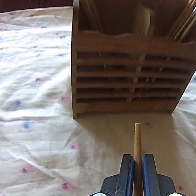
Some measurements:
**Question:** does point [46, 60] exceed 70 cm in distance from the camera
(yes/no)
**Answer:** No.

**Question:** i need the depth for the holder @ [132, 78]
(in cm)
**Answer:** 22

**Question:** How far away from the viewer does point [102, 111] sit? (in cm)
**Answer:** 26

